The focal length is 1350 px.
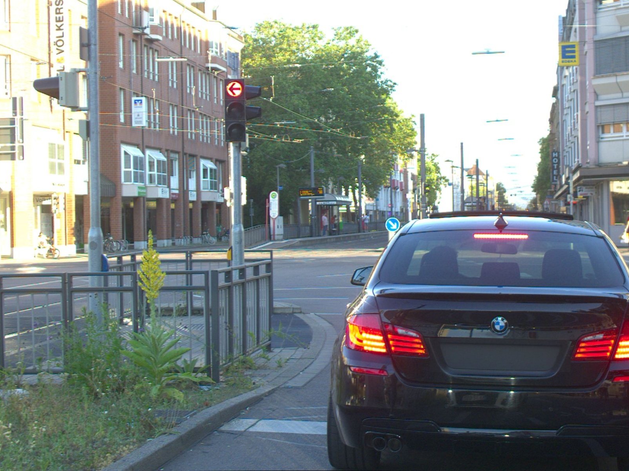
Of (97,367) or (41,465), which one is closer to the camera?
(41,465)

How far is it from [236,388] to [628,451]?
5246 mm

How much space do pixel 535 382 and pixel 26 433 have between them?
388cm

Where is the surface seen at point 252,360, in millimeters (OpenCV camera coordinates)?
(-541, 1102, 11877)

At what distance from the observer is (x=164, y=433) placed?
854cm

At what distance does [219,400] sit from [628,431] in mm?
4690

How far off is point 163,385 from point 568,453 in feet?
14.4

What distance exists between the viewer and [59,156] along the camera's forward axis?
66.9 meters

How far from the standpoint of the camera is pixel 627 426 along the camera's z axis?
21.2ft

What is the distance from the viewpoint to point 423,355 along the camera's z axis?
22.0 feet

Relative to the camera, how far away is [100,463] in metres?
7.65

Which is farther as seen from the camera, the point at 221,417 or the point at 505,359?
the point at 221,417

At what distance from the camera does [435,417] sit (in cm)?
673

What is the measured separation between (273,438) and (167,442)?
2.97 ft

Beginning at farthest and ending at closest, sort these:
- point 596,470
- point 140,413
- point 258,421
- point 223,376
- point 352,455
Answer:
point 223,376 → point 258,421 → point 140,413 → point 352,455 → point 596,470

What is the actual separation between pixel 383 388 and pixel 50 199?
68.6 metres

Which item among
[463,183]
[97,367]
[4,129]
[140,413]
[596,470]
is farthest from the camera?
[463,183]

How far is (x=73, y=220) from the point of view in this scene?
225ft

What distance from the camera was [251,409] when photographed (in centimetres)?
991

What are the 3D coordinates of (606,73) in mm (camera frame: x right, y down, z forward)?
(13635, -7525, 63000)

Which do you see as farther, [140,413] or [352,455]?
[140,413]

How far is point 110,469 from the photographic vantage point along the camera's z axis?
7451 mm

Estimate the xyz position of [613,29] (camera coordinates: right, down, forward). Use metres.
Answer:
(13.94, -9.54, 62.89)
